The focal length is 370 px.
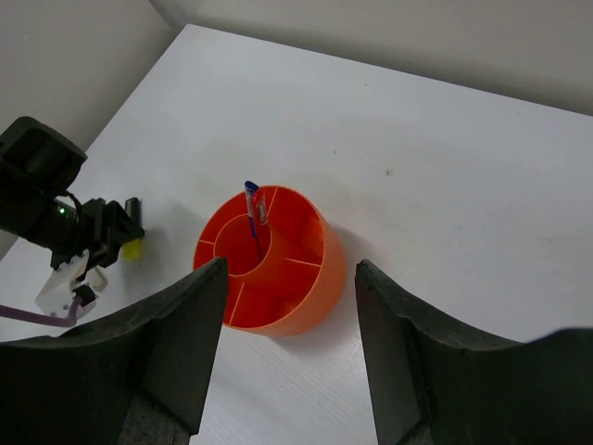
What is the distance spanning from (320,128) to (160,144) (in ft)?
0.987

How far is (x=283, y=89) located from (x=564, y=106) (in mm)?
376

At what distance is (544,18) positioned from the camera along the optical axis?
0.337 meters

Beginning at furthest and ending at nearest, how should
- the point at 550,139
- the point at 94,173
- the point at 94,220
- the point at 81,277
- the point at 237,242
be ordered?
the point at 94,173, the point at 94,220, the point at 81,277, the point at 550,139, the point at 237,242

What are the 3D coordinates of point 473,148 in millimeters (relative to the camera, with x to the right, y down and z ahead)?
(194, -82, 417)

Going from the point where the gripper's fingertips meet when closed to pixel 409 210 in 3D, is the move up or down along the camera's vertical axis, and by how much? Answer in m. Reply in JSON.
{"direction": "up", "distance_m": 0.029}

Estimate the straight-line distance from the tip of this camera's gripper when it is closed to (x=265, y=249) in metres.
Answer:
0.211

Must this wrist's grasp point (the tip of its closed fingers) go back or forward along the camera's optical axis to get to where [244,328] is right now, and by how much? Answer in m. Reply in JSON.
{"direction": "forward", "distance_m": 0.181}

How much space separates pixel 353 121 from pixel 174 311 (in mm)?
445

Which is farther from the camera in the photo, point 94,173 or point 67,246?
point 94,173

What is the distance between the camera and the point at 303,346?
40.0 cm

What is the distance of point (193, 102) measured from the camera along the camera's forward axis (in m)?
0.648

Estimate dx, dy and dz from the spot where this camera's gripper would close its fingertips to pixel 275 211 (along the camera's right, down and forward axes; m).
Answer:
(-0.025, -0.027, 0.235)

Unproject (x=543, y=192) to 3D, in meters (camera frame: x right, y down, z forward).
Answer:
(0.245, -0.028, 0.370)

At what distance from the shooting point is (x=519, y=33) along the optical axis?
14.36 inches

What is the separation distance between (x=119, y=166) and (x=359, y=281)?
0.638 metres

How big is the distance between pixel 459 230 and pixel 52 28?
0.749 metres

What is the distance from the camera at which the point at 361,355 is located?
1.227 feet

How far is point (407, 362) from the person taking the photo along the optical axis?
7.3 centimetres

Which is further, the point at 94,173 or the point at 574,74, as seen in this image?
the point at 94,173

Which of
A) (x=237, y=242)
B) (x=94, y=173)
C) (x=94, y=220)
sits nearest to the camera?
(x=237, y=242)

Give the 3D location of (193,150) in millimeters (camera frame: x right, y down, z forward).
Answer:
(-183, -113, 596)

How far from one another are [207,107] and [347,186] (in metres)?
0.318

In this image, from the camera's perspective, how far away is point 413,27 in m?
0.437

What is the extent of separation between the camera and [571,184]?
0.362 meters

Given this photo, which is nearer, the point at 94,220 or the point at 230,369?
the point at 230,369

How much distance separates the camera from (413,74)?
48.9 centimetres
